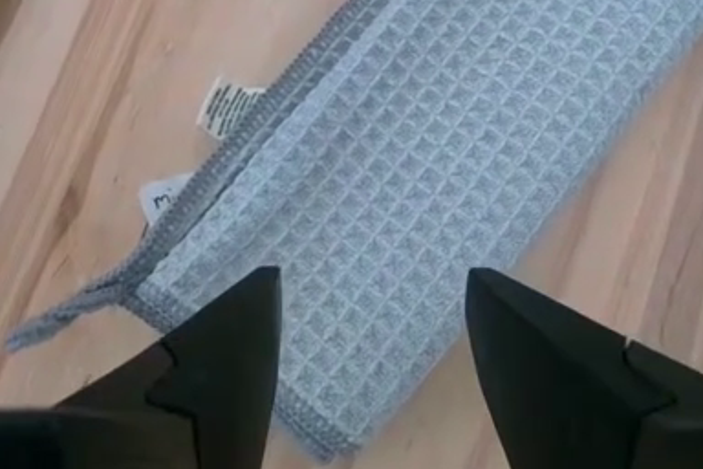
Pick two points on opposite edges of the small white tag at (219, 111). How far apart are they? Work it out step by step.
Actual size ≈ 1.8 cm
Endpoints: (205, 131), (238, 87)
Apparent size = √((238 - 205)² + (131 - 87)²) = 55 px
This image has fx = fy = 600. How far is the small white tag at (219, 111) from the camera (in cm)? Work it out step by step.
Depth = focal length · actual size / apparent size = 600 · 1.8 / 55 = 19.6 cm
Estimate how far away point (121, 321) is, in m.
0.183
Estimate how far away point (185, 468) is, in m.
0.057
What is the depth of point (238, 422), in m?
0.076
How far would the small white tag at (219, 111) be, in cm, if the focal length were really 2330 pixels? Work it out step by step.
Depth = focal length · actual size / apparent size = 2330 · 1.8 / 55 = 76.3 cm
